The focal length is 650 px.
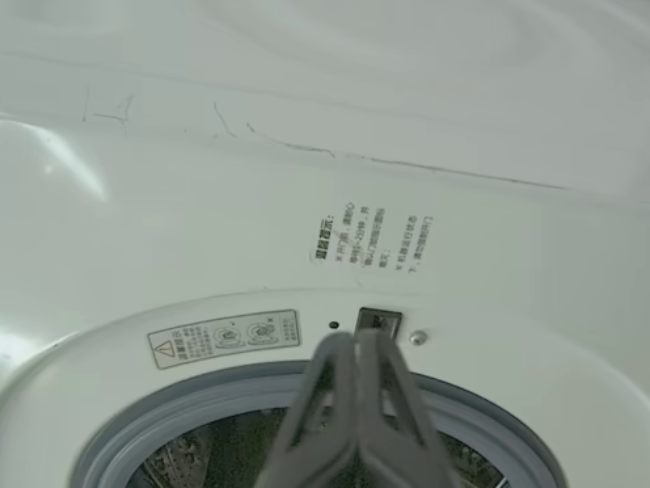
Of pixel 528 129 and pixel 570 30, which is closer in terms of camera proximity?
pixel 528 129

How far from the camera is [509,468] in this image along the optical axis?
38.8 centimetres

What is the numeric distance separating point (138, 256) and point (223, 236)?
4.1cm

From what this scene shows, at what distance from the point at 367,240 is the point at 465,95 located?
4.57 inches

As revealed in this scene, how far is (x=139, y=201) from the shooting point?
0.277 metres

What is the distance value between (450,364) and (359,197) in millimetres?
127

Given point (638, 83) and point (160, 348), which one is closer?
point (160, 348)

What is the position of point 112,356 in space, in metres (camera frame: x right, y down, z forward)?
(-0.116, 0.061, 0.352)

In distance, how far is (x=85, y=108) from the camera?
267 millimetres

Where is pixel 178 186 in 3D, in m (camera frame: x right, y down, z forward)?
(-0.060, -0.023, 0.273)

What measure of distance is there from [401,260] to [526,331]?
91mm

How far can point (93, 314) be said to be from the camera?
31.1 cm

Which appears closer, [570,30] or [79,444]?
[79,444]

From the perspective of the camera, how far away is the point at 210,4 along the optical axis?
0.419 meters

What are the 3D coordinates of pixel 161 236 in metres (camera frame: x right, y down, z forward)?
(-0.071, -0.003, 0.286)

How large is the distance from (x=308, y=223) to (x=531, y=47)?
27.1 centimetres

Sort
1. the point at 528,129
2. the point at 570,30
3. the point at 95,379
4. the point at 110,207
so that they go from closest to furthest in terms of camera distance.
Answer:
1. the point at 110,207
2. the point at 528,129
3. the point at 95,379
4. the point at 570,30

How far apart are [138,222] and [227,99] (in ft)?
0.220

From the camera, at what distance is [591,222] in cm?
27.6

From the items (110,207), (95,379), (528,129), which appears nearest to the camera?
(110,207)

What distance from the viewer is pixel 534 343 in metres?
0.336

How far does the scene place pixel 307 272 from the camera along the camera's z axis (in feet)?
0.962

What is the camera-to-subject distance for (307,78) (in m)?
0.332
